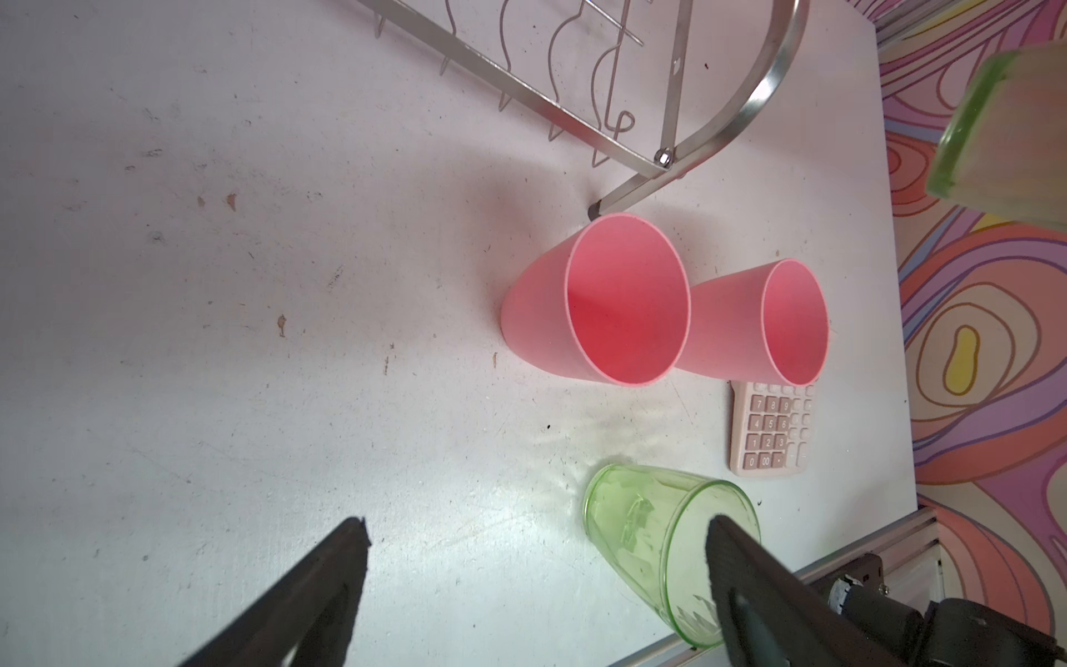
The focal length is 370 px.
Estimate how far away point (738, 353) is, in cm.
24.7
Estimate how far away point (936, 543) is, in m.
0.554
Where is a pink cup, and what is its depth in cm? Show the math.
Position in the image: (761, 323)
Endpoints: (750, 380), (760, 266)
Apparent size = √((760 - 750)² + (380 - 266)²) = 114 px
Physical size ≈ 7.2 cm
Depth = focal length · physical size / apparent size = 370 · 7.2 / 114 = 23.4 cm
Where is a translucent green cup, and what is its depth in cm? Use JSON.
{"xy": [650, 510], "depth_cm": 21.9}
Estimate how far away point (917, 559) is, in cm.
52.1
